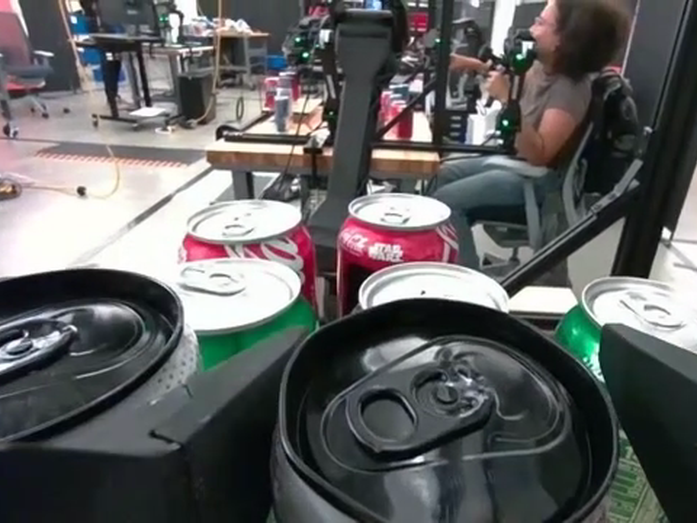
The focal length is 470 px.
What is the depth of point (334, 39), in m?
0.552
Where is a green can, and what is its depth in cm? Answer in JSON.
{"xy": [244, 302], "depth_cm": 15.6}
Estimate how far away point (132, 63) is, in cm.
503.4
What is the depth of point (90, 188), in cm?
344.6
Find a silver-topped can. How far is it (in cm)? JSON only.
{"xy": [421, 278], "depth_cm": 18.1}
